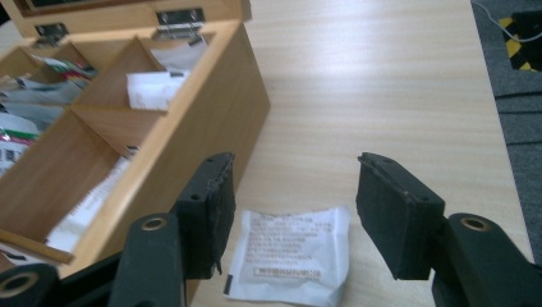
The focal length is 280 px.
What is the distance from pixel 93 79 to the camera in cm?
16.8

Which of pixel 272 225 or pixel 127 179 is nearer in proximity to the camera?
pixel 127 179

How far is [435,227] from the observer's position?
6.9 centimetres

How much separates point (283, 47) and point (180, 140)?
0.606ft

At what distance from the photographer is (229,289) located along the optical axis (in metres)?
0.152

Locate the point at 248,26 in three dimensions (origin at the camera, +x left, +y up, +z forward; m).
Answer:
(0.025, 0.147, 0.320)

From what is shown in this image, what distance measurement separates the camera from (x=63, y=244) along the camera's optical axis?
132mm

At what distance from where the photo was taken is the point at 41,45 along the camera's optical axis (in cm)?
23.6

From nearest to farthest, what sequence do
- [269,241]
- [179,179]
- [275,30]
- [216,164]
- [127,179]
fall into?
[216,164] < [127,179] < [179,179] < [269,241] < [275,30]

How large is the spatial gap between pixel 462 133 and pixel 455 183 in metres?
0.038

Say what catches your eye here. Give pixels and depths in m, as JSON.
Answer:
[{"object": "white paper sachet", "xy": [290, 260], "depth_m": 0.151}]

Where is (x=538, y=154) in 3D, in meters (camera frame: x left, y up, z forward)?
(-0.782, -0.002, 0.805)

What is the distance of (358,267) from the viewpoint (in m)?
0.145

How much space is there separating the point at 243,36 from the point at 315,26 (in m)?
0.142

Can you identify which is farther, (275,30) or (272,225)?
(275,30)

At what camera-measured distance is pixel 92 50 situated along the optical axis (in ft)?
0.708

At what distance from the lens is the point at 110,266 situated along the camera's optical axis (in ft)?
0.210

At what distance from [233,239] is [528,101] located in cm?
117.4
